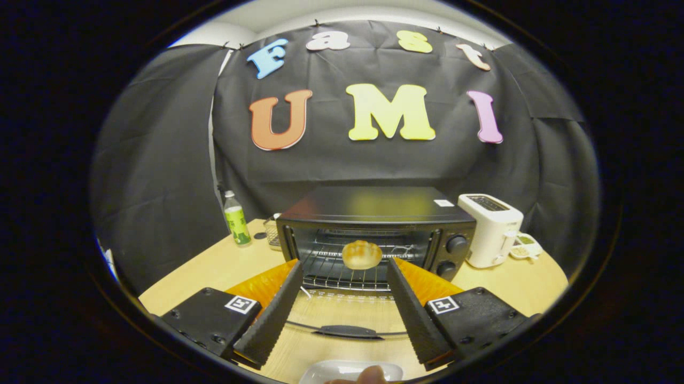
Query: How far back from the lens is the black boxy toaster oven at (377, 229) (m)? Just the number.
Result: 0.238
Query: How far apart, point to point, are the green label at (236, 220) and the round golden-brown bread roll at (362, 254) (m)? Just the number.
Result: 0.380
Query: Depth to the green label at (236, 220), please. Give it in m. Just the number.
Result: 0.424
